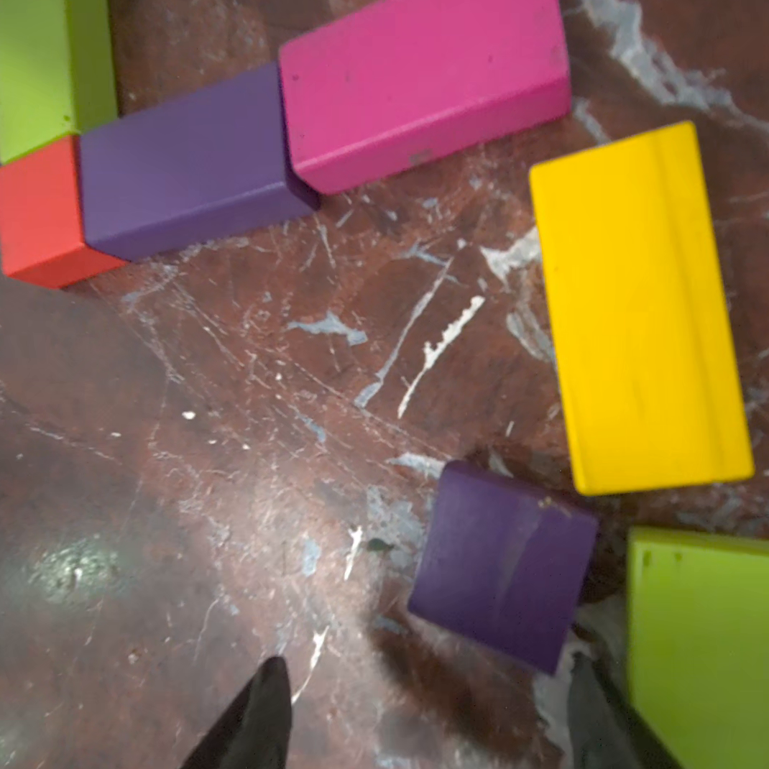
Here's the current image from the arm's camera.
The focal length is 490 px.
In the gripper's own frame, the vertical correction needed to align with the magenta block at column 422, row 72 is 10 centimeters up.
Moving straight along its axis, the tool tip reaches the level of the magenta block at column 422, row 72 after 5 centimeters.
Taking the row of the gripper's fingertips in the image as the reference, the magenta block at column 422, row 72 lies above it.
